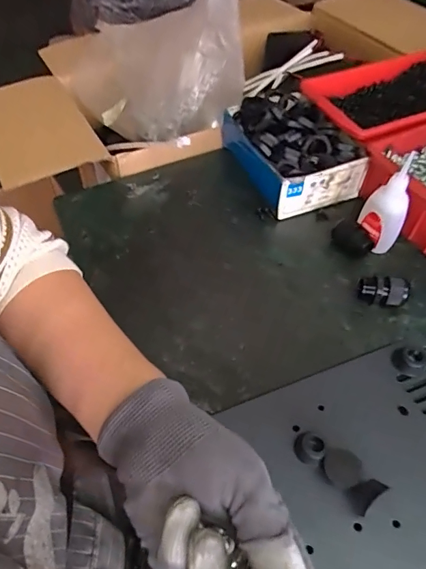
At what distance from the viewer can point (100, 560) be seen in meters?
0.298

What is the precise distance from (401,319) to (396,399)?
9.4 cm

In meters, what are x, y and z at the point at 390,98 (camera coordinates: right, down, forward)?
(0.218, -0.226, 0.598)

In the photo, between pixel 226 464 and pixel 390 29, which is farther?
pixel 390 29

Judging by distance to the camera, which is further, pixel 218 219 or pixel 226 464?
pixel 218 219

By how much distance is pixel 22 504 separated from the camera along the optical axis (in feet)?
0.716

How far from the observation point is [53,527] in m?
0.256

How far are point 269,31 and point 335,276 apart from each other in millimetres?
582

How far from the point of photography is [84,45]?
0.722m

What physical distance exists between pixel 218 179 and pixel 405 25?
1.721ft

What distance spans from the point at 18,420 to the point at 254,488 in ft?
0.444

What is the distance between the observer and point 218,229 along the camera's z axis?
0.478m

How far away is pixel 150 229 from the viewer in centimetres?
46.9

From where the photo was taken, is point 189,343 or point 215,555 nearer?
point 215,555

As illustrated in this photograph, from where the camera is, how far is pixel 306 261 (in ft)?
1.470

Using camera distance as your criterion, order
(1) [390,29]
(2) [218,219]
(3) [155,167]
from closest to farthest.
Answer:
(2) [218,219], (3) [155,167], (1) [390,29]

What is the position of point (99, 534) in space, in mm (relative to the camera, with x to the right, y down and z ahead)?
(-95, 209, 307)

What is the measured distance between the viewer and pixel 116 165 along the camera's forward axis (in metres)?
0.527

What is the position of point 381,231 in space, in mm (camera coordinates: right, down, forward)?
(161, -45, 444)

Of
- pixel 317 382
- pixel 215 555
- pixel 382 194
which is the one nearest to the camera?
pixel 215 555

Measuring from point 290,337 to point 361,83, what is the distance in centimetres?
39.1

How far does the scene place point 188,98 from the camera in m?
0.606

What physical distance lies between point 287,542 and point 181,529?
0.050m
